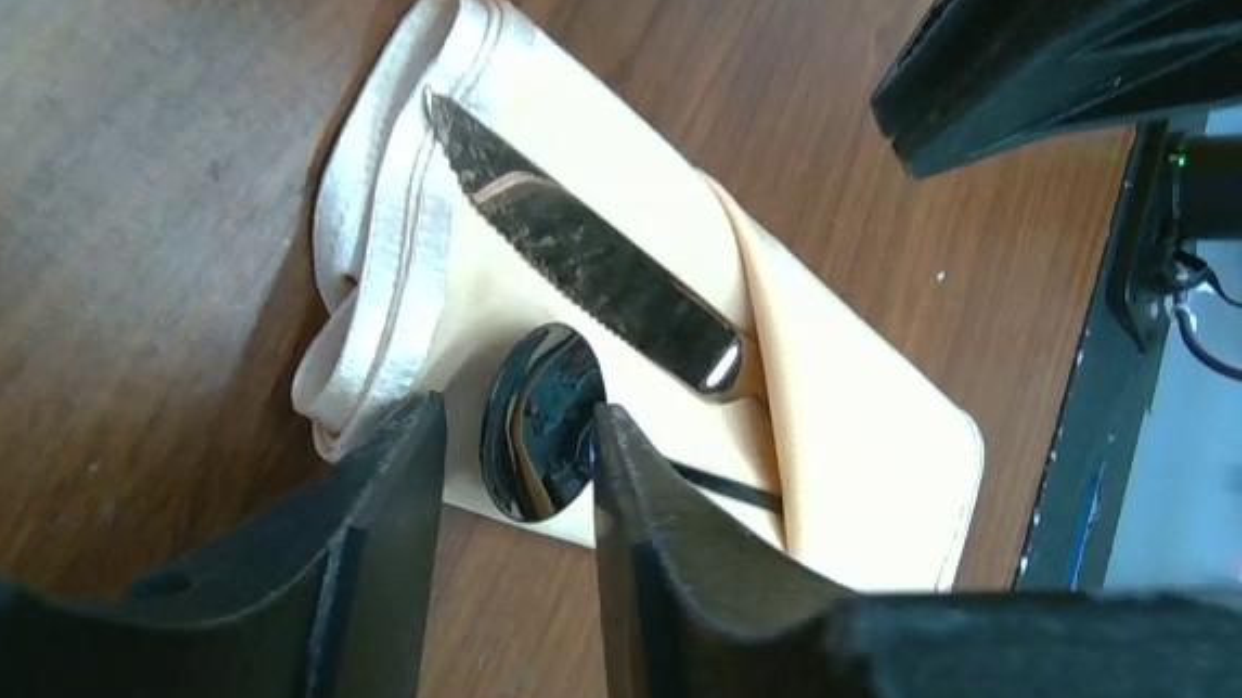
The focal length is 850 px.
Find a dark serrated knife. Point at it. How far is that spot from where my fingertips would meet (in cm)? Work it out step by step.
Where the fingertips would meet: at (515, 417), depth ≈ 14.8 cm
Dark serrated knife: at (594, 265), depth ≈ 18.5 cm
Ahead = object depth - fingertip depth = 18.5 - 14.8 = 3.7 cm
Right of the fingertips ≈ 1.5 cm
Down from the fingertips ≈ -2.7 cm
Total distance = √(ahead² + right² + down²) = √(3.7² + 1.5² + (-2.7)²) = 4.8 cm
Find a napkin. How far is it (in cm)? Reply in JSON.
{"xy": [874, 460], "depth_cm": 25.4}
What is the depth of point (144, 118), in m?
0.13
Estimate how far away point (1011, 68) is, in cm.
14.8
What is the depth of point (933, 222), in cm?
31.9
